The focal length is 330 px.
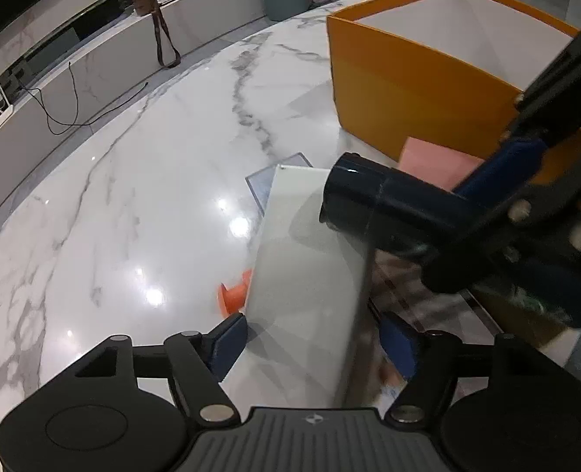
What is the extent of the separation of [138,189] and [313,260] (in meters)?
0.244

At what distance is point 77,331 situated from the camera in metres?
0.240

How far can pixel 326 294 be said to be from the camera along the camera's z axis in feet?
0.491

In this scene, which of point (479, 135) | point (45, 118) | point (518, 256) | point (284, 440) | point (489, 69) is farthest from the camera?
point (45, 118)

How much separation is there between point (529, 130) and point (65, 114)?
168.8 centimetres

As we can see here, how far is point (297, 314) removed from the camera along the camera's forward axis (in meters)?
0.151

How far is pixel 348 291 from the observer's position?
0.148 meters

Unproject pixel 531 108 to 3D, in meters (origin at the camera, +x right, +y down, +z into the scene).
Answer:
(0.099, -0.054, 0.101)

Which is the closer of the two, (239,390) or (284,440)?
(284,440)

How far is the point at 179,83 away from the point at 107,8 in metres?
1.502

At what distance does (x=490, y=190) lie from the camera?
0.380 feet

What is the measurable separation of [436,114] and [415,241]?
0.128 meters

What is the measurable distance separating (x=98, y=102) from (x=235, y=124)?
1.393 m

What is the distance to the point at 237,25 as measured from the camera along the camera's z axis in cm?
149.9

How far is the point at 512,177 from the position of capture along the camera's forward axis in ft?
0.356

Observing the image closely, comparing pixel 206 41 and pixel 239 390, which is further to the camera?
pixel 206 41

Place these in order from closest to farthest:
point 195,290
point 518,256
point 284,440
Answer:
point 284,440 < point 518,256 < point 195,290

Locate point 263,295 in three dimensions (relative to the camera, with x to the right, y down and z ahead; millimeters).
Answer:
(-13, 29, 156)

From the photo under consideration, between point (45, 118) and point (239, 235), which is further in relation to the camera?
point (45, 118)

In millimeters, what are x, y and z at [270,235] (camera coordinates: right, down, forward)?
(-10, 0, 156)

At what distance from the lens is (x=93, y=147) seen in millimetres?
390

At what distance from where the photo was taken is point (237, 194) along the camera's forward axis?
0.929 feet

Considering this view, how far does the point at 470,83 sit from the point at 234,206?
0.205 metres
